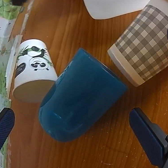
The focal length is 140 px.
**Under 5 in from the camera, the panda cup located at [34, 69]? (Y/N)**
N

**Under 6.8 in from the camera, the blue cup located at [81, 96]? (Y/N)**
Y

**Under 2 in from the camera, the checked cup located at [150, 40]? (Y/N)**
N

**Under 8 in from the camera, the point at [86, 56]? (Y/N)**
Y

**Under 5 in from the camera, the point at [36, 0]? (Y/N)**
N

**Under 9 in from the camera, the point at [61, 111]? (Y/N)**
Y

